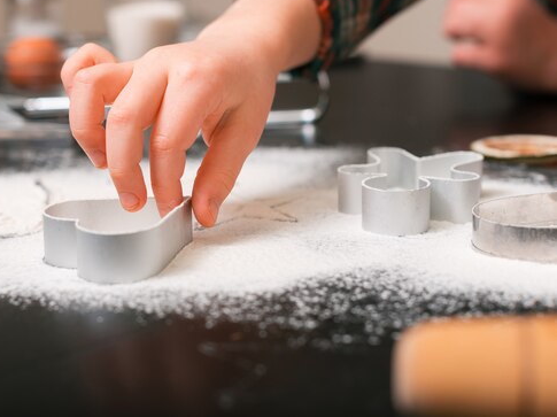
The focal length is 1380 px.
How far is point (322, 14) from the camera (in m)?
0.919
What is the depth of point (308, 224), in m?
0.745
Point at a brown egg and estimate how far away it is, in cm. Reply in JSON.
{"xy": [33, 62], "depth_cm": 121.6}
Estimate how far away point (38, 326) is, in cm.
61.0
